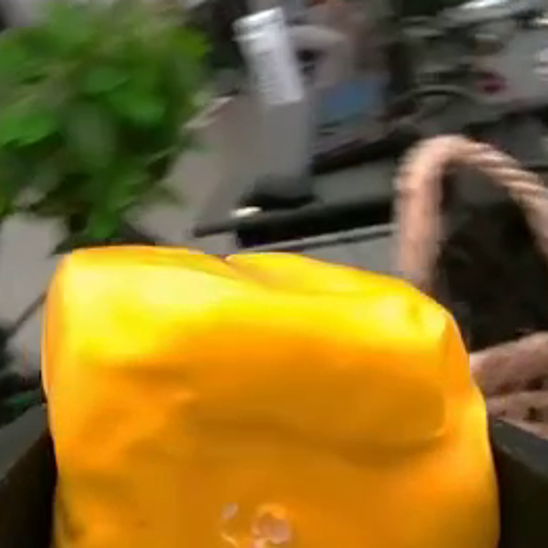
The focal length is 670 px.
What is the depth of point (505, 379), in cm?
37.4
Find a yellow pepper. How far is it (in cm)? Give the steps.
Pixel: (255, 466)
Opposite edges: (56, 465), (493, 465)
Size in pixels = 493 − 56 = 437 px
Actual size ≈ 5.6 cm
Distance = focal length × actual size / size in pixels = 670 × 5.6 / 437 = 8.6 cm
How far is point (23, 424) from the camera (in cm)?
9.6
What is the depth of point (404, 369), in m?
0.08
